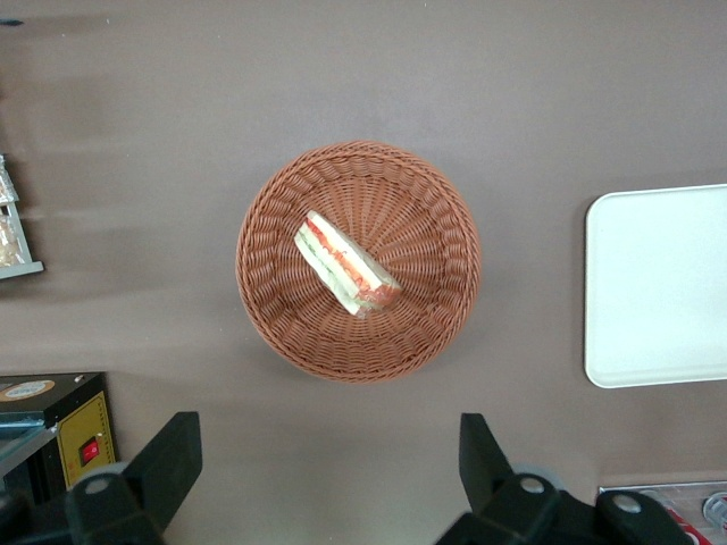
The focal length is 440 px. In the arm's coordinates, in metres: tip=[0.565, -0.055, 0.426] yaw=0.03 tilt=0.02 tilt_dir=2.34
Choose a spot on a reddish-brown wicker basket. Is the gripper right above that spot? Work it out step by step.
Reddish-brown wicker basket: pixel (377, 192)
Where the gripper would land: (357, 285)
Error right in the picture ≈ 0.023 m
Error up in the picture ≈ 0.100 m
Picture right, in the arm's axes = (cos(yaw), sin(yaw)) = (cos(0.03), sin(0.03)) = (1.000, 0.030)
Picture up, in the arm's axes = (-sin(yaw), cos(yaw)) = (-0.030, 1.000)
Move = error right · picture right + error up · picture up = 0.023 · (1.000, 0.030) + 0.100 · (-0.030, 1.000) = (0.020, 0.101) m
Goal = tip + move = (0.565, -0.055) + (0.020, 0.101) = (0.585, 0.046) m
Length of the move = √(0.020² + 0.101²) = 0.103 m
Lined up (within 0.02 m)? 0.103 ≥ 0.02, so no
